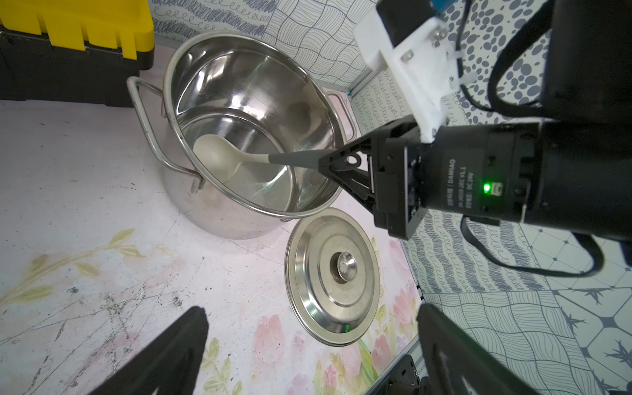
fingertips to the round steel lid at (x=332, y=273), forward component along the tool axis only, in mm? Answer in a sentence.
Along where the gripper points, the separation between its tips and the round steel lid at (x=332, y=273) is 279 mm.
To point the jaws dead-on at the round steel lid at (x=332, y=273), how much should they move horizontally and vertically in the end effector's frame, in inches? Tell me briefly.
Shift 1.7 in to the right and 10.4 in down.
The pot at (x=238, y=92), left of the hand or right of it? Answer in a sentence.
Aligning the TCP with the pot at (x=238, y=92) requires a shift to the left.
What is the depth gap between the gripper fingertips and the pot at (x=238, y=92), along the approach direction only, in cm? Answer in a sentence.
The approach depth from the fingertips to the pot at (x=238, y=92) is about 38.4 cm.
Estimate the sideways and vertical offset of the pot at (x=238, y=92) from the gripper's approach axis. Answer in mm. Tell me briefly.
Move 136 mm to the left and 57 mm up.
